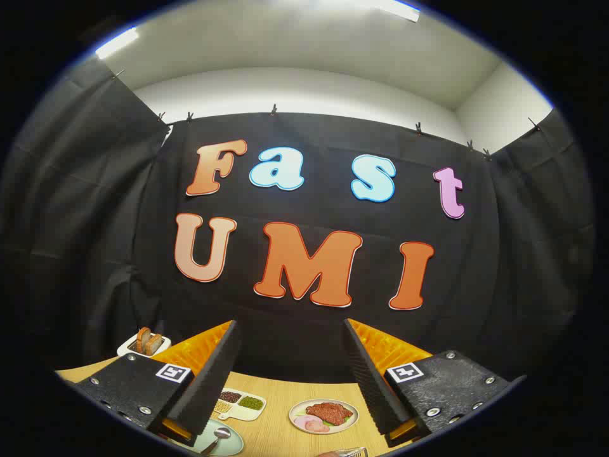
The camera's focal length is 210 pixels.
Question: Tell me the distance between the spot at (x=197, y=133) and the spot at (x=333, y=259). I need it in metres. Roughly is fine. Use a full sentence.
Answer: A straight line from the spot at (x=197, y=133) to the spot at (x=333, y=259) would be 1.02 m long.

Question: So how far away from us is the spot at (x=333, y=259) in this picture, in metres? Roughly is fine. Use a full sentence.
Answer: In this image, the depth of the spot at (x=333, y=259) is roughly 0.73 m.

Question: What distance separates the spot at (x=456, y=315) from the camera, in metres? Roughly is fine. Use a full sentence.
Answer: The camera sees the spot at (x=456, y=315) at a depth of 0.63 m.

